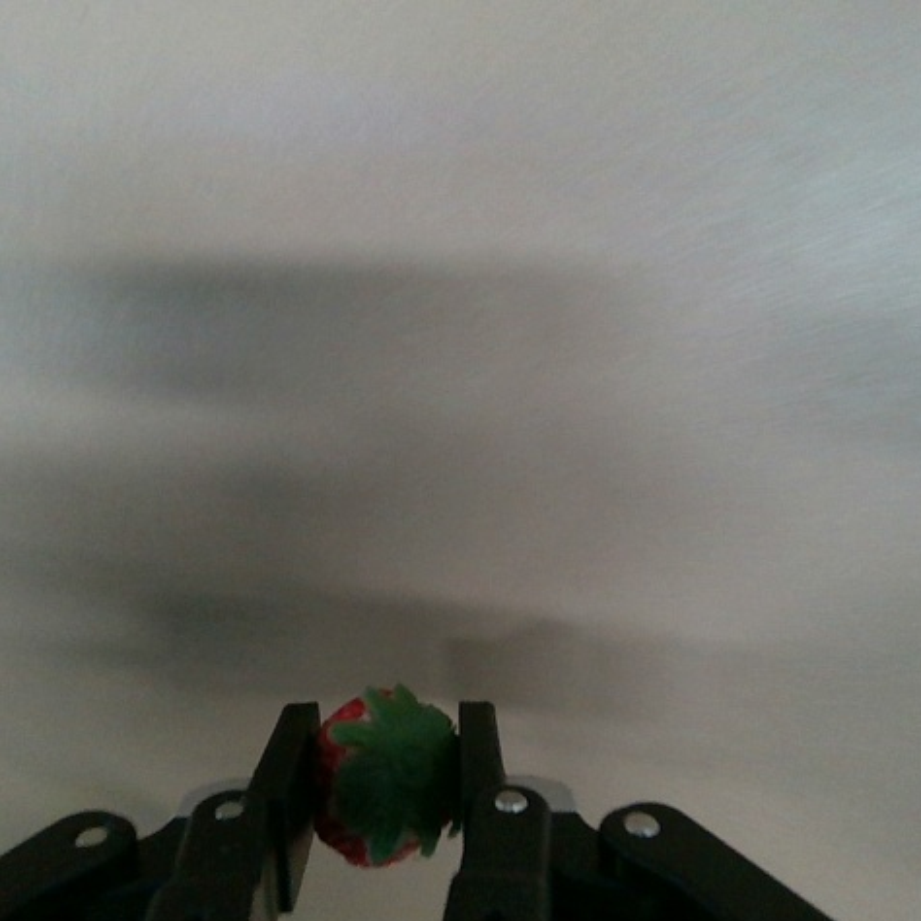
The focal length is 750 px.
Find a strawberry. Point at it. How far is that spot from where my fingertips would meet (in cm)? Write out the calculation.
Where the fingertips would meet: pixel (388, 743), depth ~ 16.4 cm
Strawberry: pixel (381, 778), depth ~ 13.5 cm
Ahead = object depth - fingertip depth = 13.5 - 16.4 = -2.9 cm
Right of the fingertips ~ 0.1 cm
Down from the fingertips ~ -0.4 cm
Total distance = sqrt(ahead**2 + right**2 + down**2) = sqrt((-2.9)**2 + 0.1**2 + (-0.4)**2) = 2.9 cm
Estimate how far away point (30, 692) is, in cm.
23.5
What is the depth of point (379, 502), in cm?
19.6
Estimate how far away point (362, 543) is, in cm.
19.9
